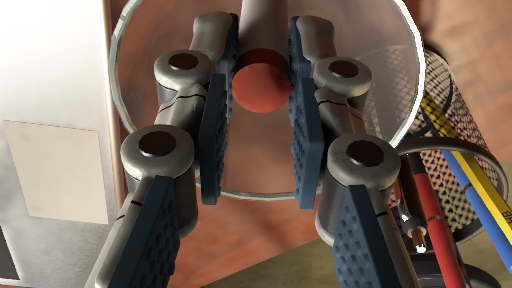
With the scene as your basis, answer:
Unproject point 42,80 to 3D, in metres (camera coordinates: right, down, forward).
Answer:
(-0.132, -0.039, 0.291)

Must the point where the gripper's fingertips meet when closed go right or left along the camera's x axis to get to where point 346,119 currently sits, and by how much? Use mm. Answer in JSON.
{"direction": "right", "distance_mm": 19}

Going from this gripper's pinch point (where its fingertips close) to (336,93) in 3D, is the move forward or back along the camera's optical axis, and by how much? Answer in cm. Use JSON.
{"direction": "back", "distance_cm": 2.3}

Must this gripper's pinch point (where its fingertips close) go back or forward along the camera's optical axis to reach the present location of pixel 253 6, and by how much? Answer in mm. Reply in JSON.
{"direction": "forward", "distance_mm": 19}

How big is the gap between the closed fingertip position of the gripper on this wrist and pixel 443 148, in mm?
110

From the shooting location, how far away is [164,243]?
0.298ft

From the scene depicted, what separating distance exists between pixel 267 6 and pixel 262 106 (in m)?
0.038

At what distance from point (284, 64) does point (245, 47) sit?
1.3 centimetres

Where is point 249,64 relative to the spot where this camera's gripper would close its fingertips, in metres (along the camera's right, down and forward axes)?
(-0.004, -0.002, -0.009)

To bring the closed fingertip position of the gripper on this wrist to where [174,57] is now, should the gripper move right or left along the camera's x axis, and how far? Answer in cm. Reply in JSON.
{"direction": "left", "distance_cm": 2.3}

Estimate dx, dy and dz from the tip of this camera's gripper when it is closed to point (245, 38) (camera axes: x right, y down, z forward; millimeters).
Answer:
(-5, -12, 5)

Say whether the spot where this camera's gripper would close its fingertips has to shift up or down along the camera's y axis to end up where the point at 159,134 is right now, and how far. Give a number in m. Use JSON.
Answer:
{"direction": "down", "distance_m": 0.018}

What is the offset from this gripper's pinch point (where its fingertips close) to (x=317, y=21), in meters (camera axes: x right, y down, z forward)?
(0.016, -0.017, 0.001)

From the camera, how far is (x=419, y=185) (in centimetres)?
27.3

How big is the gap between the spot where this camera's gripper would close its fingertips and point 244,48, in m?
0.010

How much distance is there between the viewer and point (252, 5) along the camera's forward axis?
0.519 feet

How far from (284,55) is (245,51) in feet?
0.038

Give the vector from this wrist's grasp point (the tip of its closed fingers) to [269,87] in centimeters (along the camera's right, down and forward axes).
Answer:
(0.2, 0.4, -0.5)

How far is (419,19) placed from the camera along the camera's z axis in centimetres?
27.4

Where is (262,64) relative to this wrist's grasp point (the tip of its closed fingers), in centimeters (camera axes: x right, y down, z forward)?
(0.0, -0.2, -0.9)
